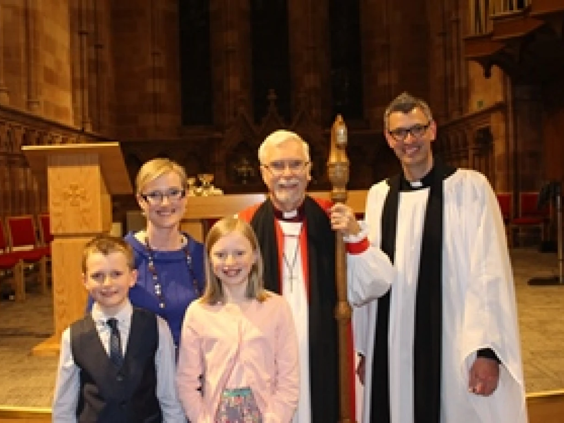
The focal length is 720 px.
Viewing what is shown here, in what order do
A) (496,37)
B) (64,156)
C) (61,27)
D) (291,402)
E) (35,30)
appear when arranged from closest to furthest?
1. (291,402)
2. (64,156)
3. (496,37)
4. (35,30)
5. (61,27)

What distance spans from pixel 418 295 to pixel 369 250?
360 millimetres

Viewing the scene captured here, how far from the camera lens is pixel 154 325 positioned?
239cm

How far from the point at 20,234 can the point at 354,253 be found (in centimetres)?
729

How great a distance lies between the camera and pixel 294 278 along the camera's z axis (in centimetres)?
265

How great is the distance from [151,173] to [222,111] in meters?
16.0

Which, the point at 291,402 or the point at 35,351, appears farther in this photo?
the point at 35,351

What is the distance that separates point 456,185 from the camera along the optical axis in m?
2.75

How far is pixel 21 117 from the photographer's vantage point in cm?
1101

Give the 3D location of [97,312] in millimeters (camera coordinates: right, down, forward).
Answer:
(-624, 342, 2408)

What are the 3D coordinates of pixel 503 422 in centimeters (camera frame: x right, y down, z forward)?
(80, 77, 261)

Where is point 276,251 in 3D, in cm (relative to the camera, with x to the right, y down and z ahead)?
(-2, 15, 263)

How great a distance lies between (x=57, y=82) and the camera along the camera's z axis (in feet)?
45.3

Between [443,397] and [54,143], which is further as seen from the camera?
[54,143]

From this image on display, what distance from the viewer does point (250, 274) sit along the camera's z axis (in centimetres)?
239

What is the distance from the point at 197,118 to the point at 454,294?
16.4 m

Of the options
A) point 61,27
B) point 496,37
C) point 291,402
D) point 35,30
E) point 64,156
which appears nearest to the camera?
point 291,402

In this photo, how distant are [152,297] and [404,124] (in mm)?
1093

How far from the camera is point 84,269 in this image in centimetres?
238

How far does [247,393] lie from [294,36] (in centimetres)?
1673

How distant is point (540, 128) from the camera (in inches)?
486

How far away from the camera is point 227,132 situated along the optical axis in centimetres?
1689
